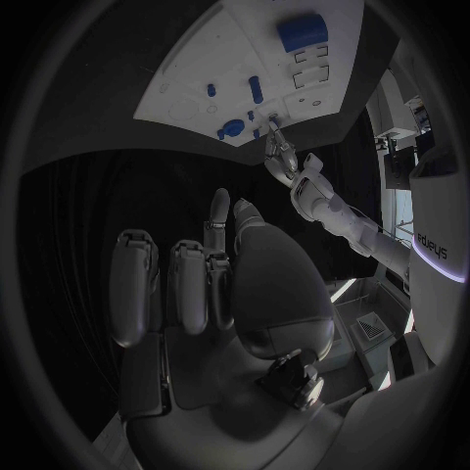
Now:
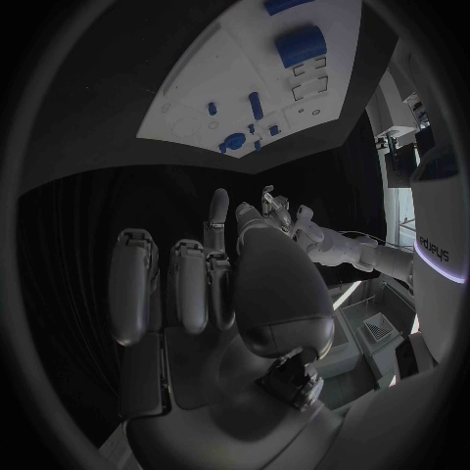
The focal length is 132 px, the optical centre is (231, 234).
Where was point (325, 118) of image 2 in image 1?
[326, 111]
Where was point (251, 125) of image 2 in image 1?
[250, 112]
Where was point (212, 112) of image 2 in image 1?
[211, 93]
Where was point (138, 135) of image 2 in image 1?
[135, 116]
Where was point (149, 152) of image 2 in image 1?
[146, 135]
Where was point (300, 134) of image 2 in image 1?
[299, 126]
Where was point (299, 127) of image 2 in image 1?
[299, 118]
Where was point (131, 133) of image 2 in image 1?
[128, 113]
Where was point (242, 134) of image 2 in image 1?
[241, 121]
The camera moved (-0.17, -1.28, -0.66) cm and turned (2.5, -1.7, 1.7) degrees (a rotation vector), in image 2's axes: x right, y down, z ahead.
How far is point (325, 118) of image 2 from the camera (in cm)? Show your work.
Match in image 1: (326, 111)
Lens distortion: too large to triangulate
Estimated depth ≈ 27.1 cm
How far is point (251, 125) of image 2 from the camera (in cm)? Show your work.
Match in image 1: (250, 112)
Lens distortion: too large to triangulate
Estimated depth ≈ 28.7 cm
